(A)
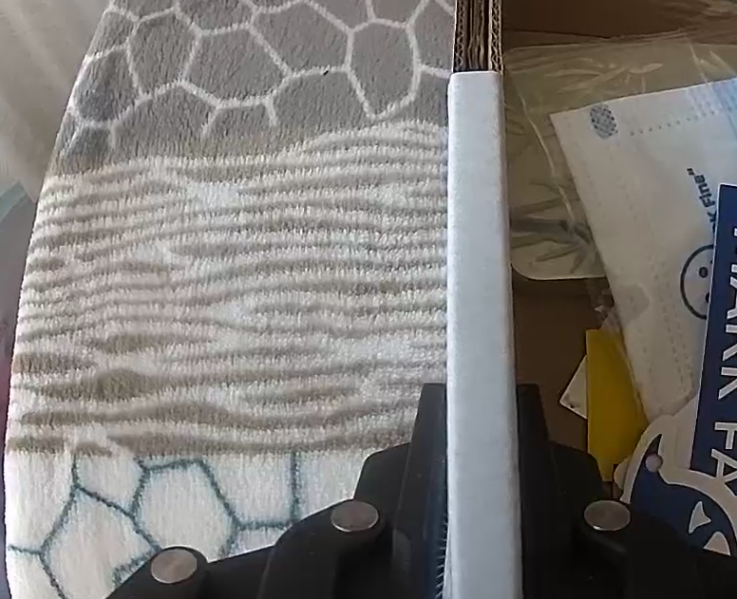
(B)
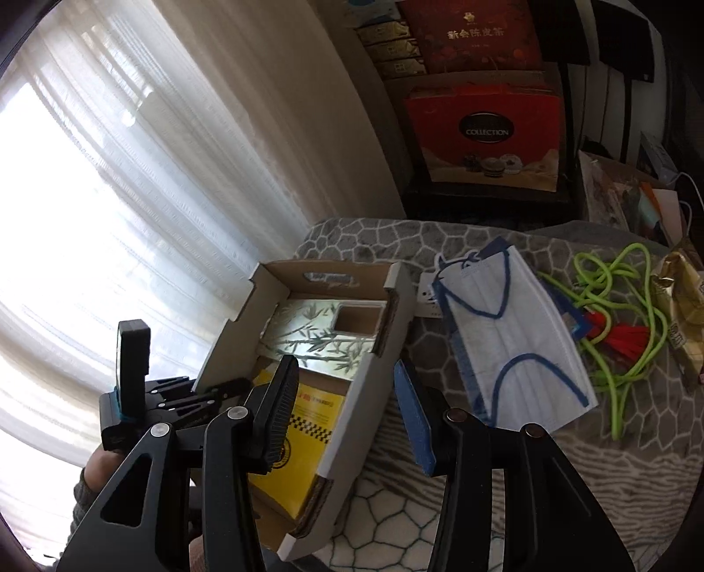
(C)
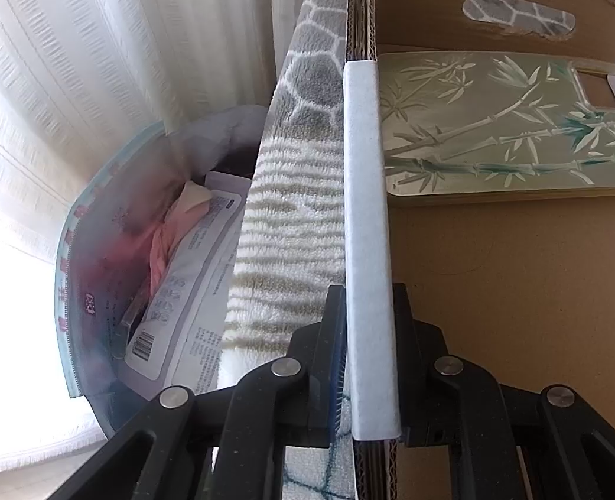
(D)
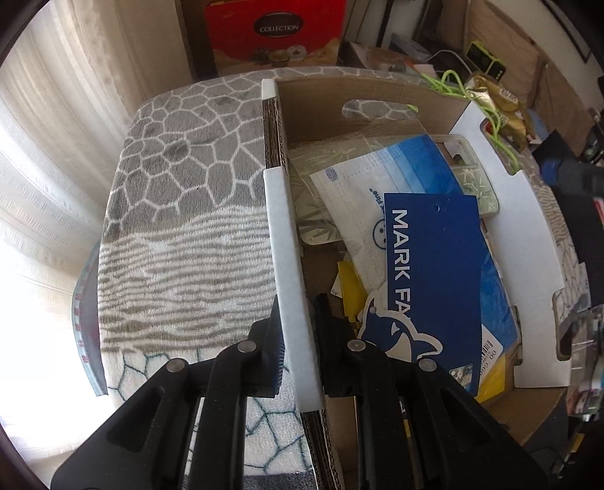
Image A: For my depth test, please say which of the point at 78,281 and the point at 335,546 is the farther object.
The point at 78,281.

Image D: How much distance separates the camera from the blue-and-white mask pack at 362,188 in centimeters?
12.6 cm.

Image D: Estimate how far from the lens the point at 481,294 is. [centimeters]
11.4 cm.

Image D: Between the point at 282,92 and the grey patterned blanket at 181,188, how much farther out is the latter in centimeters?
3.1 cm.

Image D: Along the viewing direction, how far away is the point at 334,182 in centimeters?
12.6 cm.

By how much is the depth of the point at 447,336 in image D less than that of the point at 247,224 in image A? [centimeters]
5.4 cm.

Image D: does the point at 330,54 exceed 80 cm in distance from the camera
No.

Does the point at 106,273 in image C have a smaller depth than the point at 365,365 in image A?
No.

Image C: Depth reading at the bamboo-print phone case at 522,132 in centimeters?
12.8 cm.

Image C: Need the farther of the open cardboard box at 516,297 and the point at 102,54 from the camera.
The point at 102,54.

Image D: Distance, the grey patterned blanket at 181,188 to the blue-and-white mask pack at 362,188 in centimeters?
13.3 cm.

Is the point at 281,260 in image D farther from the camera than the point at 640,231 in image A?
No.

